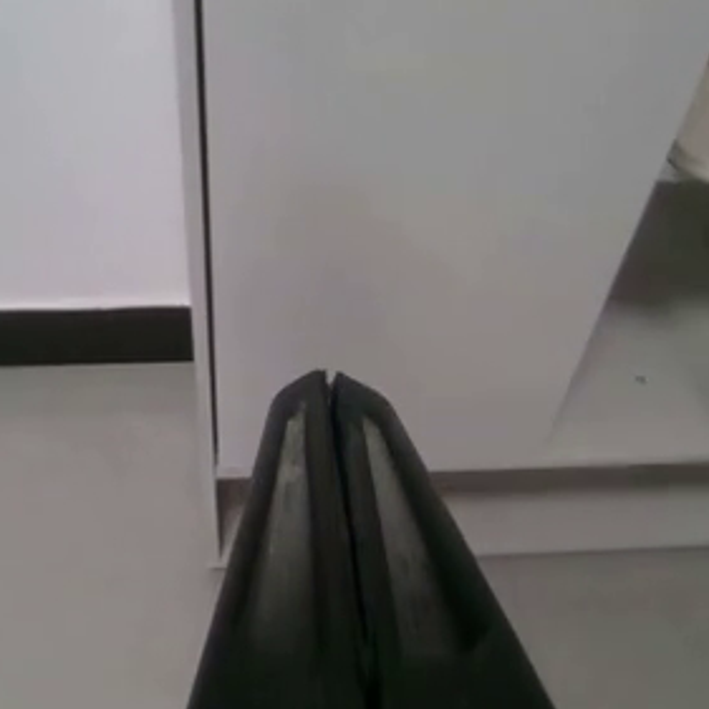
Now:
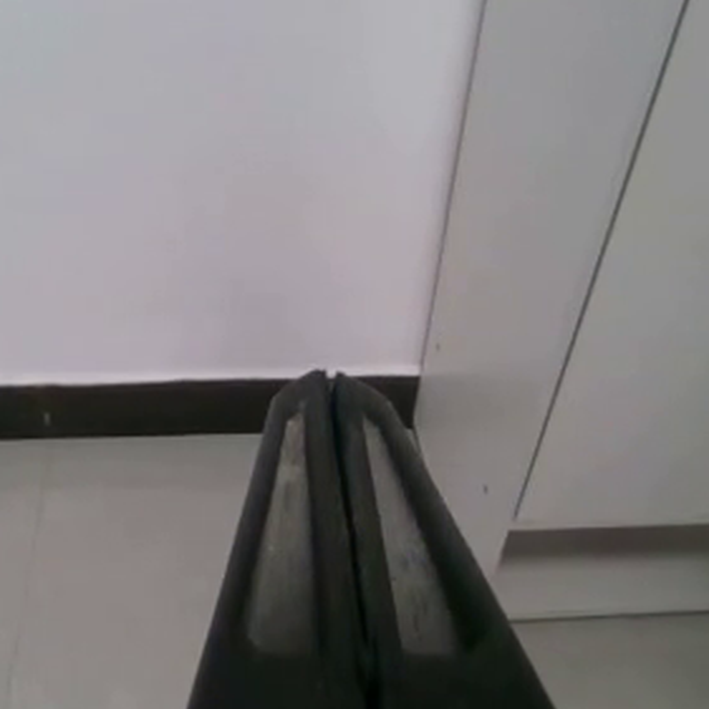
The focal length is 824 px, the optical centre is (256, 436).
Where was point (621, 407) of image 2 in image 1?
[271, 345]
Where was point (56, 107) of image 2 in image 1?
out of view
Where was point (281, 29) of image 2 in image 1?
out of view
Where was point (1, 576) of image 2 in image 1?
out of view
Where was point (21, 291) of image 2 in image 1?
out of view
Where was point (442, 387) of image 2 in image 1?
[189, 320]
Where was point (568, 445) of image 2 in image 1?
[228, 385]
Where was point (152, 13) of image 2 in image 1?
out of view
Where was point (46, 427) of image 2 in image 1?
out of view
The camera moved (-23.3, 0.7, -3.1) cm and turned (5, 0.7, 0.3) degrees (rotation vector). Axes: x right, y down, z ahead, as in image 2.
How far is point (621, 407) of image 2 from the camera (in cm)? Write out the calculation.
In image 1: (271, 345)
Lens distortion: small
With the camera's turn undone = (271, 345) rotated by (-5, -0.7, -0.3) degrees = (261, 417)
Shift in x = 261 − 621 = -360 px
Pixels from centre = 261 − 256 = 5 px
Depth = (focal length × move right − pixels from centre × move ahead) ÷ shift = (824 × (-23.3) − 5 × (-3.1)) ÷ (-360) = (-19199.2 − (-15.5)) ÷ (-360) = -19183.7 ÷ (-360) = 53.3 cm
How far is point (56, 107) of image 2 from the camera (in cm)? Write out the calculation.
In image 1: out of view, so can't triangulate
Depth by eye ≈ 62.4 cm
